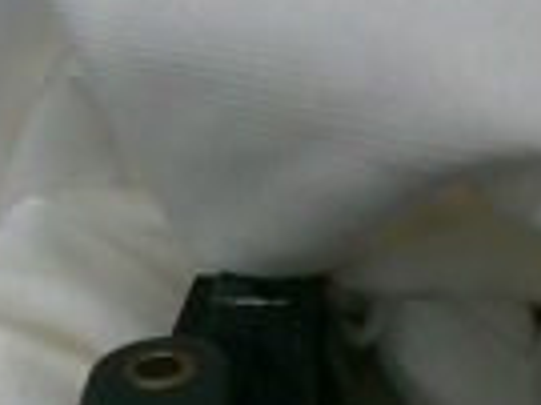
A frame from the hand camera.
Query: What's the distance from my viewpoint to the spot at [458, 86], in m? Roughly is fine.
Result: 0.06
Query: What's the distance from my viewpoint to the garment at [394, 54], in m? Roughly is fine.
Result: 0.06
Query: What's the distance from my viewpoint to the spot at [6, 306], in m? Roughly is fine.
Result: 0.10
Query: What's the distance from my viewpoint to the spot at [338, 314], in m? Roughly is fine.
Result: 0.09
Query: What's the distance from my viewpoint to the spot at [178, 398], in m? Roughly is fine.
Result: 0.07
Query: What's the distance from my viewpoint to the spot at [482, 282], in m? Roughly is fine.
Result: 0.08
